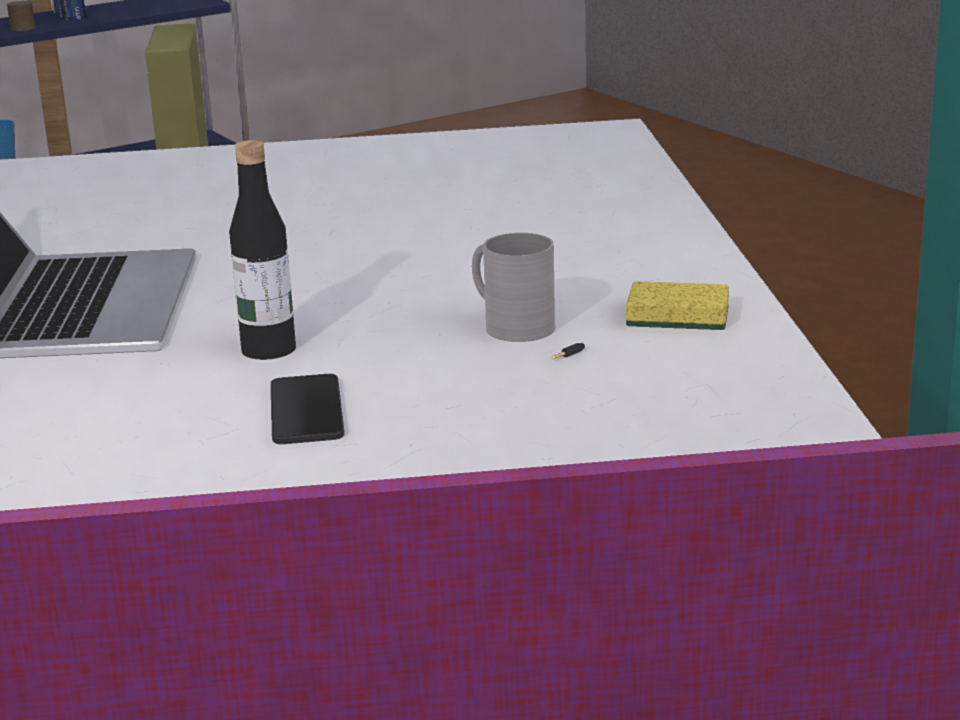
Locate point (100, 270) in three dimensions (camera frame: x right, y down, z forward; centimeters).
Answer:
(-46.5, -11.0, 199.8)

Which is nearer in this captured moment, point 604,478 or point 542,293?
point 604,478

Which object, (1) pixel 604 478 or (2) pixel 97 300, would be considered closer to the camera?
(1) pixel 604 478

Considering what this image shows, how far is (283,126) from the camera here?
5451mm

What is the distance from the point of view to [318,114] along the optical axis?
5507mm

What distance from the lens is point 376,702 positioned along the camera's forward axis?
1.28 meters

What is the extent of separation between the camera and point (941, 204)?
3027 mm

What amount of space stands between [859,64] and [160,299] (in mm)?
3391

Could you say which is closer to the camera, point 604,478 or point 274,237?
point 604,478

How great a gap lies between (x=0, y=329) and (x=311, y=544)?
2.483ft

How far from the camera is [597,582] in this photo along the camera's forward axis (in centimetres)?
126.2

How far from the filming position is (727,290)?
1824 millimetres

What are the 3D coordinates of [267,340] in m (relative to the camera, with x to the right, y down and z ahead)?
(-0.228, -0.021, 1.751)

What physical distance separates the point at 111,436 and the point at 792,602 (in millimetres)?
693

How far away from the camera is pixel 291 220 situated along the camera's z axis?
2189 millimetres

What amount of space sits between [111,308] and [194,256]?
0.19m

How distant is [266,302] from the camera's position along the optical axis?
1734 mm

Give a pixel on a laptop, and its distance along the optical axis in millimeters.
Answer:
(87, 299), 1909 millimeters

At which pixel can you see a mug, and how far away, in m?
(517,286), 1.753 m
